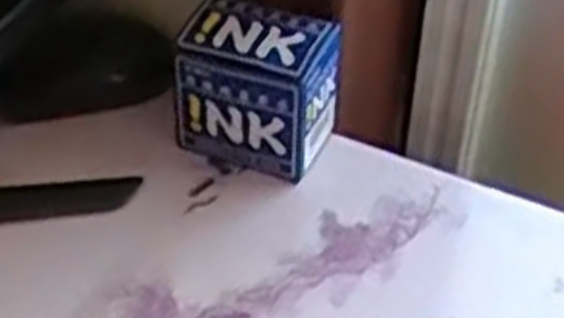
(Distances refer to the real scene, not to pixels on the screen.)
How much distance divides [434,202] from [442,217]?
0.035 ft

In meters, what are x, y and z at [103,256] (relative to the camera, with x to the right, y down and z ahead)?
(-0.089, 0.048, 0.572)

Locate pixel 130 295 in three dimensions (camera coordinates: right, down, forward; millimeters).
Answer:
(-72, 65, 551)

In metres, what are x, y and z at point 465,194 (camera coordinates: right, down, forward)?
(0.093, 0.018, 0.595)

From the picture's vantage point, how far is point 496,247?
578 mm

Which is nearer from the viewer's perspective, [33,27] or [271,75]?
[271,75]

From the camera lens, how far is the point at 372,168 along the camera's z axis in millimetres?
610

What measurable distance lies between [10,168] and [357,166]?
184 millimetres

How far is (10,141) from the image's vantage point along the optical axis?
2.040 ft

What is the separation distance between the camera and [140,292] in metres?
0.55

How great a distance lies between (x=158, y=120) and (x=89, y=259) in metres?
0.09

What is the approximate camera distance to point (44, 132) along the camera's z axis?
2.047 ft

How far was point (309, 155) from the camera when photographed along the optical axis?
0.60m

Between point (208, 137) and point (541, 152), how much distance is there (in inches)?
13.59

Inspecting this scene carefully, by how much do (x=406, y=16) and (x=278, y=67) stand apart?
169mm

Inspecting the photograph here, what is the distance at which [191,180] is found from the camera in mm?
605

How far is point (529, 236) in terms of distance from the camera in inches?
22.75

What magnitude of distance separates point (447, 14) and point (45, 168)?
25.1cm

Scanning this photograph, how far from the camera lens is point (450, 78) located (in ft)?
2.33
